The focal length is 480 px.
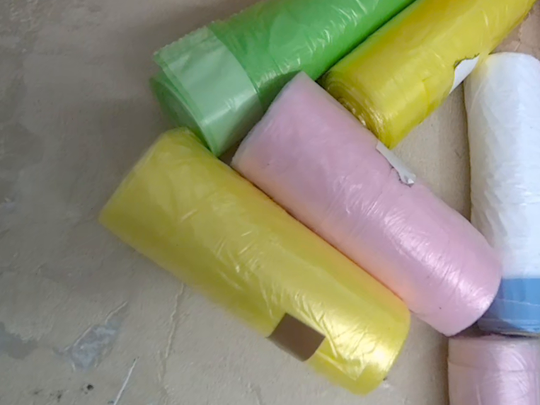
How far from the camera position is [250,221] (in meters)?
0.195

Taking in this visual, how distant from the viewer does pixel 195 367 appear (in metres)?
0.225

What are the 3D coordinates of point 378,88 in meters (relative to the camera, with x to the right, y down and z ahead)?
(0.051, -0.050, 0.216)

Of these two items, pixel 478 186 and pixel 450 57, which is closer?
pixel 450 57

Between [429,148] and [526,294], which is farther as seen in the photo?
[429,148]

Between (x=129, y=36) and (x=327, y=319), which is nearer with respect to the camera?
(x=327, y=319)

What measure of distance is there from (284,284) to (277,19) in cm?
11.0

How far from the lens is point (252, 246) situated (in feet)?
0.630

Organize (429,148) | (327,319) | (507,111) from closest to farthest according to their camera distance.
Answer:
1. (327,319)
2. (507,111)
3. (429,148)

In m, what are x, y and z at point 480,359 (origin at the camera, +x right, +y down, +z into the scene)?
(0.100, 0.071, 0.212)

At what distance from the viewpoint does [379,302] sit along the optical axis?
0.202m

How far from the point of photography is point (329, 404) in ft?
0.756

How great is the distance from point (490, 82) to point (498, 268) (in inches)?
3.99

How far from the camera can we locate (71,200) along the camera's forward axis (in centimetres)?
22.8

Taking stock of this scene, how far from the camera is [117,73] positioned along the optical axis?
0.788 ft

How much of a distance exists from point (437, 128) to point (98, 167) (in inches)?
6.87

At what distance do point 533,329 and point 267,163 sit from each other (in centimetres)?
15.1

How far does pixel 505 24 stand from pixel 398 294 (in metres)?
0.153

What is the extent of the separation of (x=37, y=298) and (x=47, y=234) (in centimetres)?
2.4

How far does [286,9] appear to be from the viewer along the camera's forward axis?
219mm

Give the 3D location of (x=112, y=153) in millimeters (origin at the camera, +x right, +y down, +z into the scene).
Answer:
(-65, -21, 234)

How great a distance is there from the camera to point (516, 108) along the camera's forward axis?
23.5cm

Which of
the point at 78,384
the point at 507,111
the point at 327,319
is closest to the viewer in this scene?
the point at 327,319
